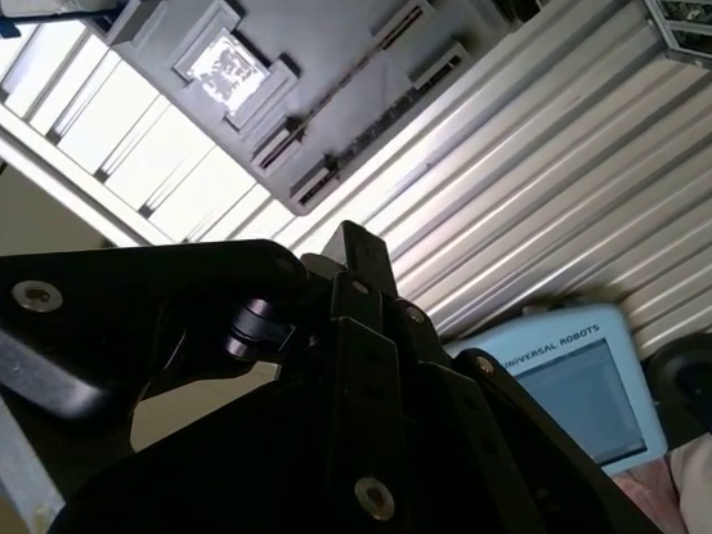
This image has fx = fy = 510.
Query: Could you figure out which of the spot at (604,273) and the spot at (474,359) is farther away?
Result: Comparing the spot at (474,359) and the spot at (604,273), the more distant object is the spot at (604,273).
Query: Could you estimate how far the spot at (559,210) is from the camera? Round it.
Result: The camera's distance to the spot at (559,210) comes out to 15 in.
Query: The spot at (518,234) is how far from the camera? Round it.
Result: The spot at (518,234) sits 15 in from the camera.
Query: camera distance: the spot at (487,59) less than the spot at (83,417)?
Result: No.
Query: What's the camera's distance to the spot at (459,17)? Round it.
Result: Along the camera's viewing axis, the spot at (459,17) is 12 in out.
